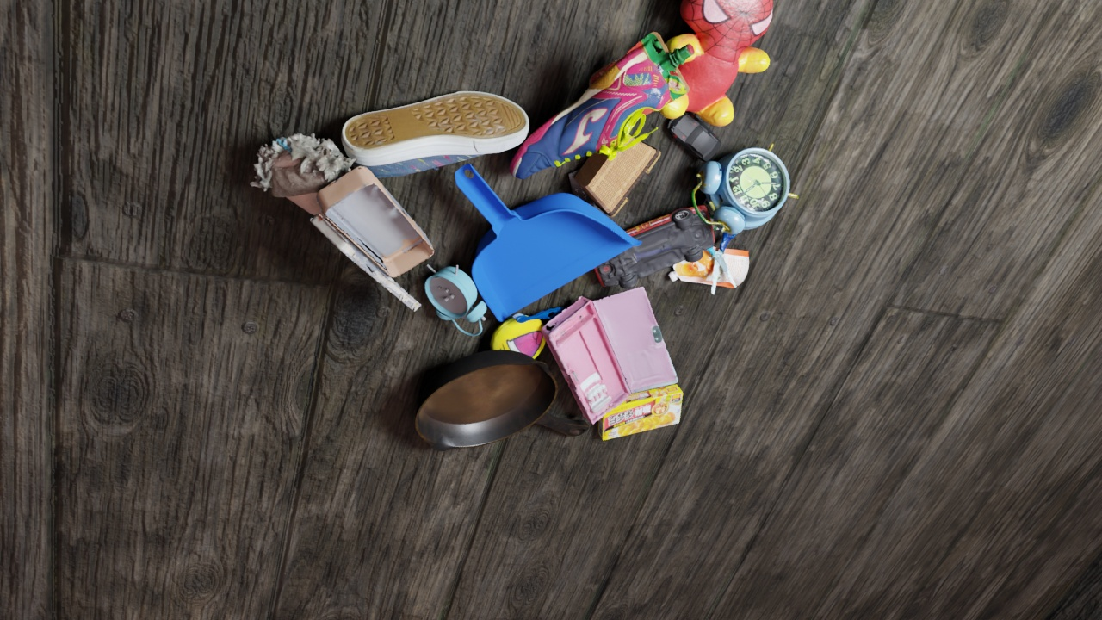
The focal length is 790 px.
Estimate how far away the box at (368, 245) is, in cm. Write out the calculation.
Endpoints: (319, 201), (420, 304)
Actual size ≈ 18.2 cm
Size in the image = √((420 − 319)² + (304 − 201)²) = 144 px
Distance = focal length × actual size ÷ size in the image = 790 × 18.2 ÷ 144 = 99.8 cm
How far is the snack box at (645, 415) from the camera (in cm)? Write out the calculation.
Endpoints: (598, 422), (682, 403)
Actual size ≈ 15.3 cm
Size in the image = √((682 − 598)² + (422 − 403)²) = 86 px
Distance = focal length × actual size ÷ size in the image = 790 × 15.3 ÷ 86 = 140.5 cm
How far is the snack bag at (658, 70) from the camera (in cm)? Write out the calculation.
Endpoints: (589, 87), (687, 87)
Actual size ≈ 12.7 cm
Size in the image = 687 − 589 = 98 px
Distance = focal length × actual size ÷ size in the image = 790 × 12.7 ÷ 98 = 102.4 cm
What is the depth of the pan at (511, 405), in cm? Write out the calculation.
Endpoints: (423, 440), (586, 421)
Actual size ≈ 26.5 cm
Size in the image = √((586 − 423)² + (440 − 421)²) = 164 px
Distance = focal length × actual size ÷ size in the image = 790 × 26.5 ÷ 164 = 127.7 cm
